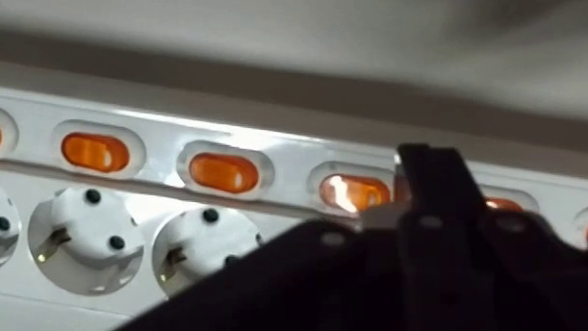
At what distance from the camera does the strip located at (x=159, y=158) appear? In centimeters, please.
roughly 22.7 centimeters
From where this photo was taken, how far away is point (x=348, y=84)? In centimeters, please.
roughly 24.8 centimeters
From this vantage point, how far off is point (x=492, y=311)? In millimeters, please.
roughly 98 millimeters
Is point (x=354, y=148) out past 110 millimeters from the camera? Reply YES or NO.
YES
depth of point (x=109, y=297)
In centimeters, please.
roughly 24.2 centimeters
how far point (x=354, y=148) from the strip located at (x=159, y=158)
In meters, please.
roughly 0.062 meters
